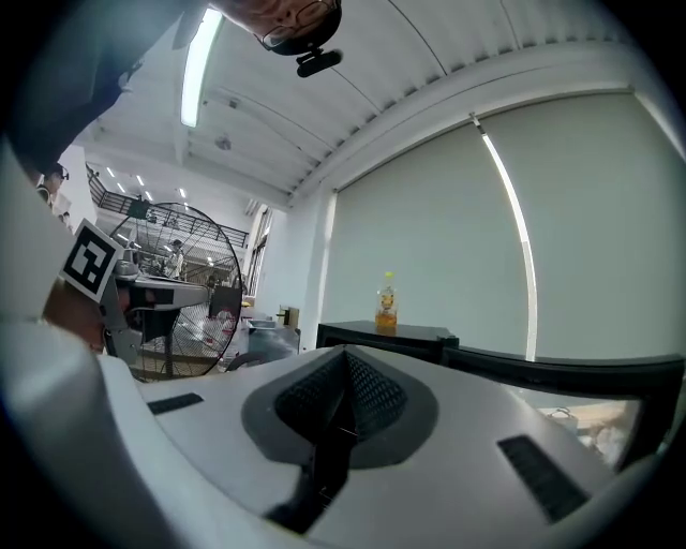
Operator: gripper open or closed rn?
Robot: closed, fingertips together
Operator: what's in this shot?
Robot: A fisheye gripper view of a workspace with a bottle of orange drink on a black surface, pale blinds behind it, a large round fan to the left and a person wearing glasses leaning in at the top.
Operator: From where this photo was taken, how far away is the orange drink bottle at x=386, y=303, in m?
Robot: I'd estimate 0.60 m.
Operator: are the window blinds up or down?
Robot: pulled down
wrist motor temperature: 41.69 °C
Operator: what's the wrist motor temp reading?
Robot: The wrist motor is reading 41.69 °C.
